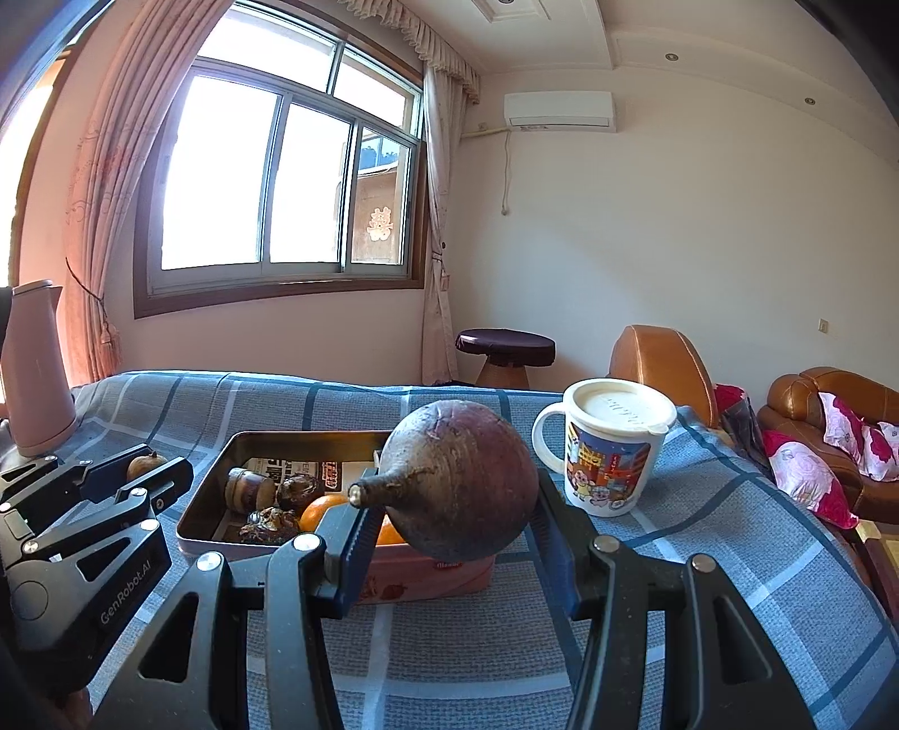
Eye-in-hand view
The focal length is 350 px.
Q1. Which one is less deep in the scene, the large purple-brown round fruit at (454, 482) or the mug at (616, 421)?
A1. large purple-brown round fruit

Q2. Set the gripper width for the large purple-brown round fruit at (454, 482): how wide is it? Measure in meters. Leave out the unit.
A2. 0.047

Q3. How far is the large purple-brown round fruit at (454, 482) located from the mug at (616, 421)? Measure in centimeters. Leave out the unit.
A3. 20.7

